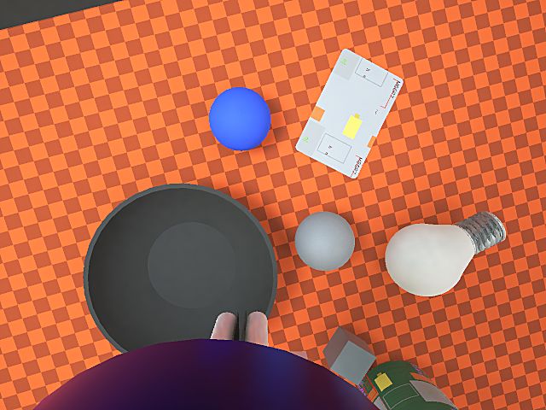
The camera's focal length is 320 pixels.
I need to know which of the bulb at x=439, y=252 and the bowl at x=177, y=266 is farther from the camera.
The bowl
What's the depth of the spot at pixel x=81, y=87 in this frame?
Approx. 24 centimetres
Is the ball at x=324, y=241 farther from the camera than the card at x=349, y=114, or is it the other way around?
The card
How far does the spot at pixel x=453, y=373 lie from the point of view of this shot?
Approx. 27 centimetres
